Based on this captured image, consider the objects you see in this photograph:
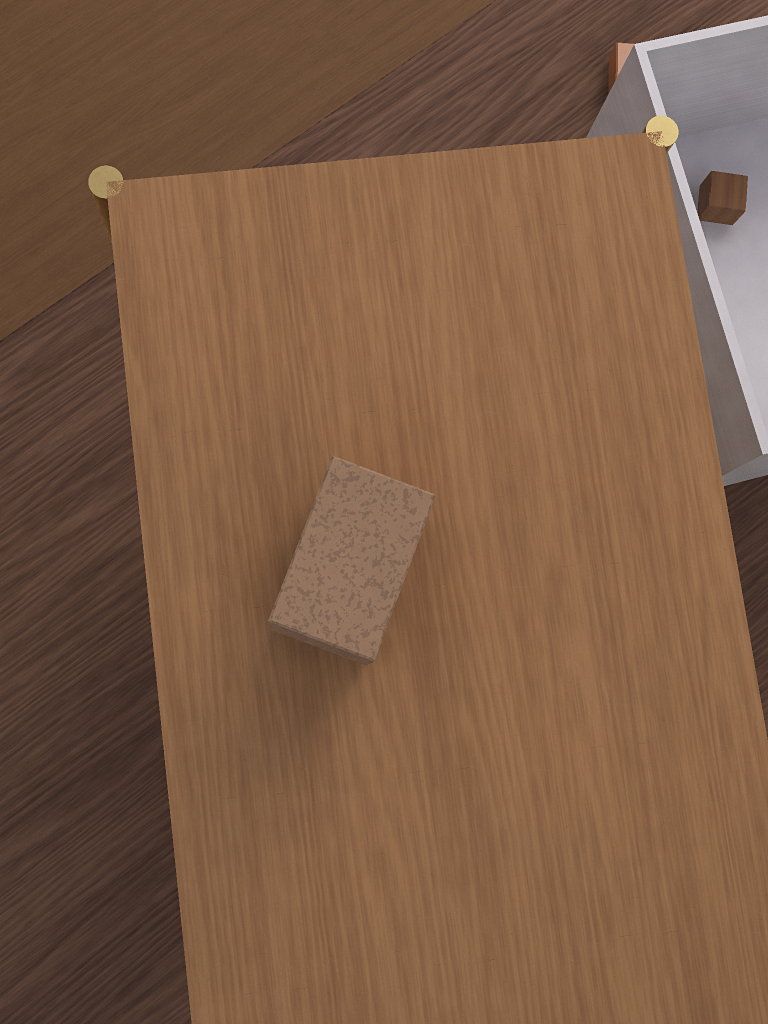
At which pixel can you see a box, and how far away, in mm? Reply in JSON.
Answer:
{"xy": [351, 561], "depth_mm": 414}

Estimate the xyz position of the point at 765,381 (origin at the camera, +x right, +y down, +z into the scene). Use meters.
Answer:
(0.311, -0.106, 0.986)

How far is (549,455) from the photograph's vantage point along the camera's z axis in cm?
47.6

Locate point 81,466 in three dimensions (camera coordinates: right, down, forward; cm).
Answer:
(-23.5, -3.5, 93.8)

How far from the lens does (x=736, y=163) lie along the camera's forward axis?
1014mm

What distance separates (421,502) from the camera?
419mm

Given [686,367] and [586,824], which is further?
[686,367]

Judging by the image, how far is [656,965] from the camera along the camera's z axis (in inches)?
17.67

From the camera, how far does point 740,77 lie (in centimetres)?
92.7

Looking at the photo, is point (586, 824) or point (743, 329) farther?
point (743, 329)

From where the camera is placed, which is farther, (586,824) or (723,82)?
(723,82)

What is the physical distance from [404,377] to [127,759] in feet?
1.74

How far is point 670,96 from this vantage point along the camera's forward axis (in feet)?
3.04

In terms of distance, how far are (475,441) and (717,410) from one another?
17.08 inches

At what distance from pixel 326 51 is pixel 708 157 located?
3.408 feet

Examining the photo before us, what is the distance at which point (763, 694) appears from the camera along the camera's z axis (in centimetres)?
94.9

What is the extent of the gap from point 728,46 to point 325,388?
55.7cm

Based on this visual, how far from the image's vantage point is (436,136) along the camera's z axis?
100.1 cm
